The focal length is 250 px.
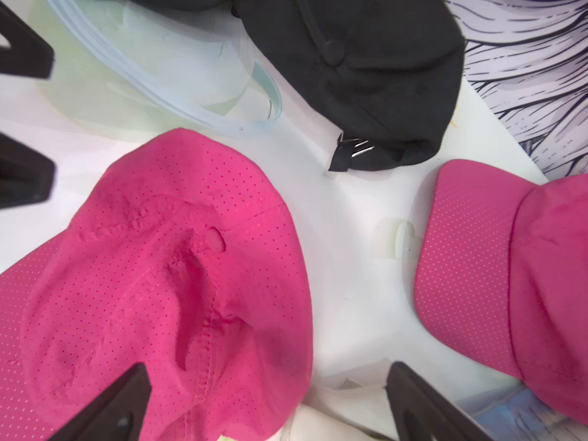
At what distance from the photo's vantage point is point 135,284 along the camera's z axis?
5.19 inches

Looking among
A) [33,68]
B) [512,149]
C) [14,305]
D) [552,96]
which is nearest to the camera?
[33,68]

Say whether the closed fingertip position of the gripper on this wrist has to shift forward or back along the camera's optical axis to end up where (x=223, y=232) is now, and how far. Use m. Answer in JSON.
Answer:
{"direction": "forward", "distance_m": 0.046}

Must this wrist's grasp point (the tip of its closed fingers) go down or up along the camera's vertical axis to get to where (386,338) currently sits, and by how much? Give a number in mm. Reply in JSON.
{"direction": "down", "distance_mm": 39}

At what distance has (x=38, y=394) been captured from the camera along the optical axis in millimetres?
121

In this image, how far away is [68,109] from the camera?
18.9 cm

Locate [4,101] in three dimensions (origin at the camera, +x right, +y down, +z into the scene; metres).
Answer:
(-0.234, -0.090, 0.178)

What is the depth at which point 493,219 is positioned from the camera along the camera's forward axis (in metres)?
0.228

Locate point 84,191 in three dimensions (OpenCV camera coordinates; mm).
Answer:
(-167, -22, 180)

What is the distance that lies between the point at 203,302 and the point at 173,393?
0.046 meters

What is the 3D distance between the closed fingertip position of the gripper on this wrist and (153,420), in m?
0.085

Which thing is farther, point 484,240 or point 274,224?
point 484,240

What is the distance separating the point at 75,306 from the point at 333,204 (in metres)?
0.198

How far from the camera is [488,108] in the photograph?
294 mm

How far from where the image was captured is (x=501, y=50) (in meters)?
0.261

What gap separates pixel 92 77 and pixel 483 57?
368 mm

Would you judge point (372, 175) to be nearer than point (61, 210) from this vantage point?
No

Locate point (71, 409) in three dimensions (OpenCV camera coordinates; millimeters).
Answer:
(-128, 102, 125)

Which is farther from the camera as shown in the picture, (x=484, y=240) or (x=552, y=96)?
(x=552, y=96)

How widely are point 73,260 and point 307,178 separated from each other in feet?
0.586

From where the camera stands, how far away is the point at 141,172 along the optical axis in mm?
133

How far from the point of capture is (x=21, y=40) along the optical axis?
10.7cm

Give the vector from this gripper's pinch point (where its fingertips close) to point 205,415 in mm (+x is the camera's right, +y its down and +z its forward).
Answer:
(-48, 63, 57)

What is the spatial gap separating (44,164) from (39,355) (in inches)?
4.47

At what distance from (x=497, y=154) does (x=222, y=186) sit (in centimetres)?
29.6

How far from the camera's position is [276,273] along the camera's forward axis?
0.436 ft

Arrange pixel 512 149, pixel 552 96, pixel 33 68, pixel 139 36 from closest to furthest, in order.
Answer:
pixel 33 68
pixel 139 36
pixel 552 96
pixel 512 149
